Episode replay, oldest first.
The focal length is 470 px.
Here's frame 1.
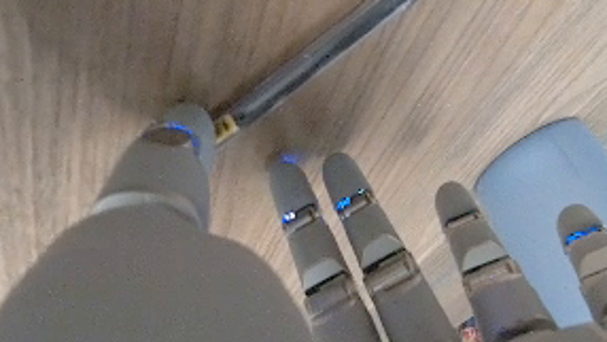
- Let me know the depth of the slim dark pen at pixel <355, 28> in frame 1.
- about 0.144 m
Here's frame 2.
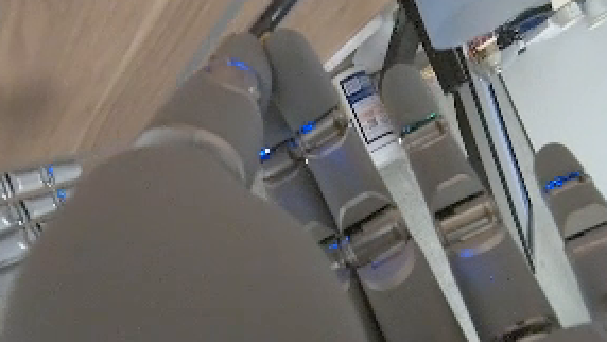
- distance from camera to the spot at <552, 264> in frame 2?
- about 1.971 m
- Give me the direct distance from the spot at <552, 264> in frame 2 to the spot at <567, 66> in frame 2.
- about 0.791 m
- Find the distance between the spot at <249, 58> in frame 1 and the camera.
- about 0.142 m
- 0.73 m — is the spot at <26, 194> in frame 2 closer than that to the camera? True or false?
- true
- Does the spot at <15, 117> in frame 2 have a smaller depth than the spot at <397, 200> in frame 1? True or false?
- false
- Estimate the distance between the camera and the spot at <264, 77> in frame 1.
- about 0.150 m
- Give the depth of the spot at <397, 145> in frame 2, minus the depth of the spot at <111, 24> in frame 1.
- 0.949 m
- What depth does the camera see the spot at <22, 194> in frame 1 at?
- about 0.147 m
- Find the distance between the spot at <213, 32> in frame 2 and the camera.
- about 0.500 m
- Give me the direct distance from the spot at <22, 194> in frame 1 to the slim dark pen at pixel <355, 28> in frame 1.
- about 0.112 m
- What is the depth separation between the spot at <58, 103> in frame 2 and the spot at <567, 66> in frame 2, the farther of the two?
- about 1.612 m
